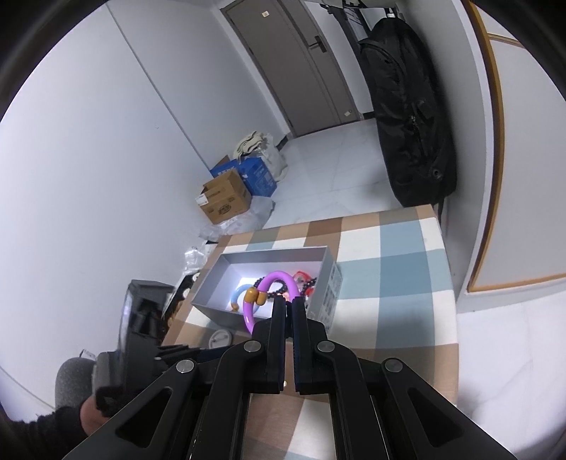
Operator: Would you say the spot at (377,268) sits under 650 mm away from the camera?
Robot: yes
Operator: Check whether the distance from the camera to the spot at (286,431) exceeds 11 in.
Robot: no
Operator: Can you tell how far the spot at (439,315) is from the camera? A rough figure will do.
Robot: 18 cm
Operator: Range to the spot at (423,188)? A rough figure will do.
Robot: 39 cm
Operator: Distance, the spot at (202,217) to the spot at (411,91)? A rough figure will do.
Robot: 130 cm
